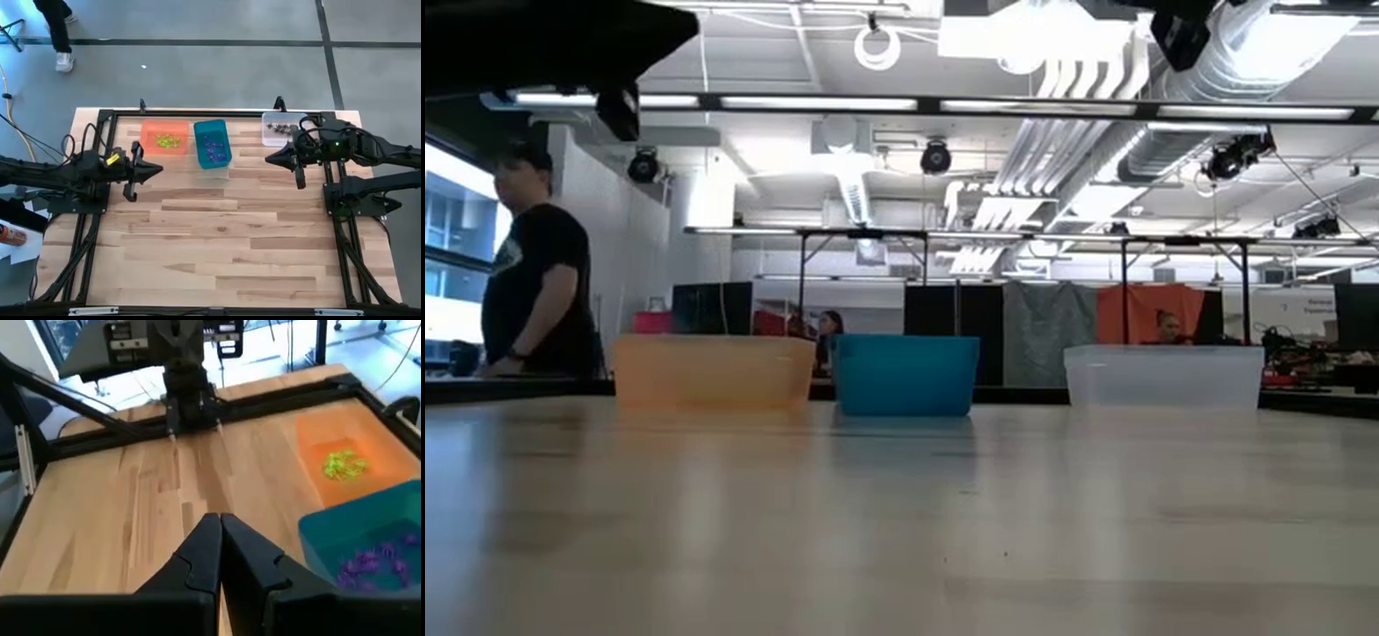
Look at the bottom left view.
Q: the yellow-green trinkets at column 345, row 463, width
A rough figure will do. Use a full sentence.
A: To grasp the yellow-green trinkets at column 345, row 463, the gripper must open about 74 mm.
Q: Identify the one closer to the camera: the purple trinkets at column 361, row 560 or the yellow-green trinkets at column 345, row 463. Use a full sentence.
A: Of the purple trinkets at column 361, row 560 and the yellow-green trinkets at column 345, row 463, the shallower in depth is the purple trinkets.
